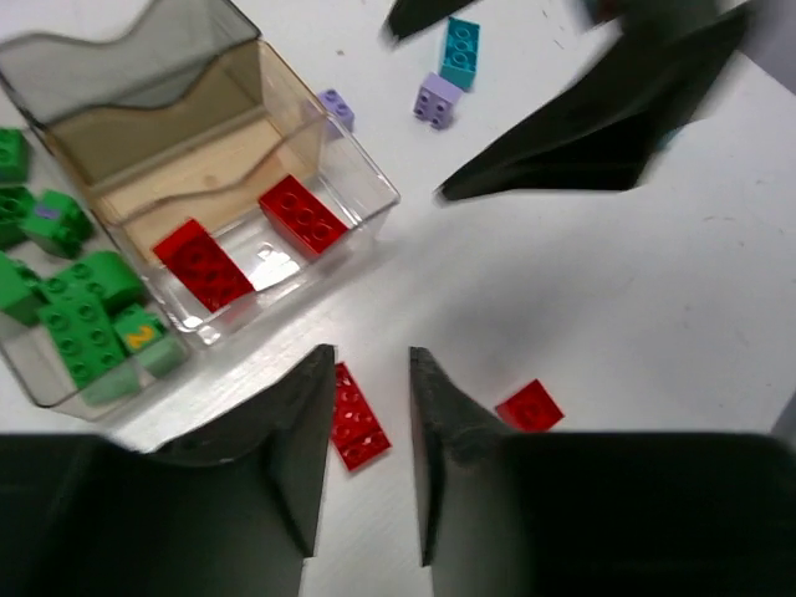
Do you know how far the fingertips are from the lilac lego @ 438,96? 0.320 m.
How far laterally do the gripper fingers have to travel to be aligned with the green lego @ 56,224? Left 0.206 m.
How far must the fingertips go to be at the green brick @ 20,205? 0.311 m.
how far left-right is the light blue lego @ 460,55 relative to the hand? Right 0.068 m.
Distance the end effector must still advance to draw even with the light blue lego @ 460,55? 0.371 m.
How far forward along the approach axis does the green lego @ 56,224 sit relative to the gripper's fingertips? 0.149 m.
